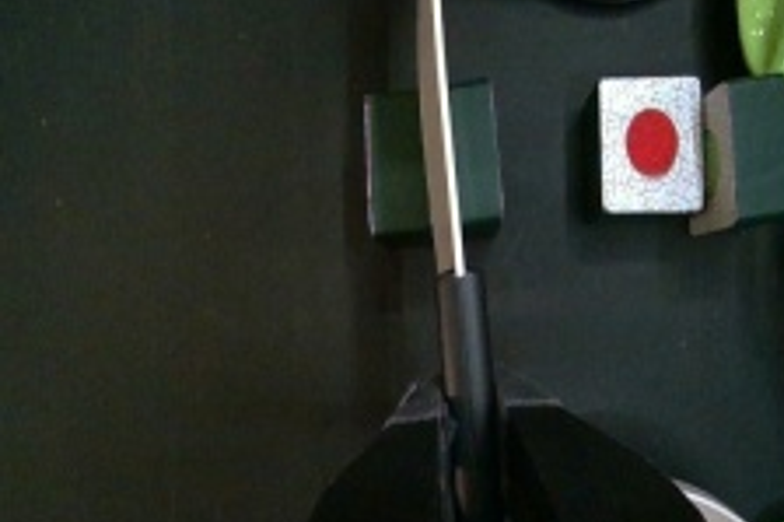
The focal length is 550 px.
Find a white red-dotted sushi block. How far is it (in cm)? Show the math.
Position in the image: (649, 127)
Endpoints: (600, 145), (701, 145)
Size in pixels = 701 − 600 = 101 px
Actual size ≈ 3.9 cm
Depth = focal length × actual size ÷ size in pixels = 550 × 3.9 ÷ 101 = 21.2 cm
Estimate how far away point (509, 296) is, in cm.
23.7
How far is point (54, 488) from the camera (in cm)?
23.8
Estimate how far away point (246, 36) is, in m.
0.241
